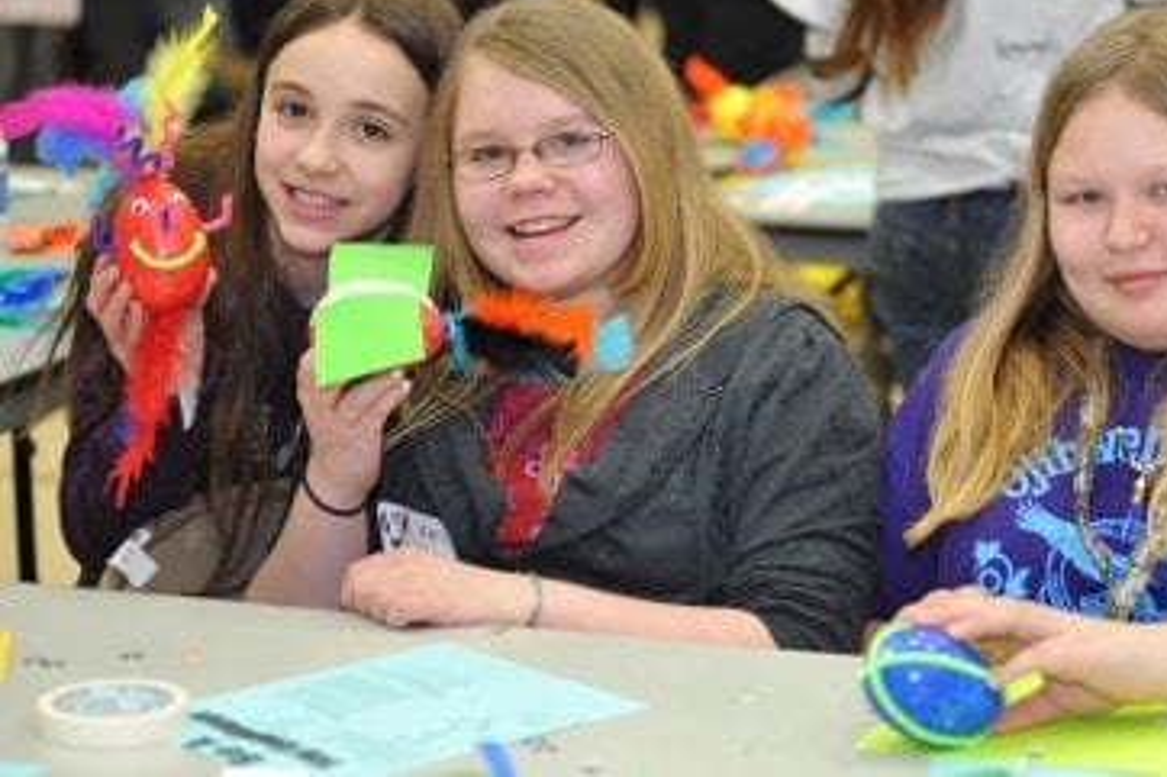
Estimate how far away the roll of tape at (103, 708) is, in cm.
191.4
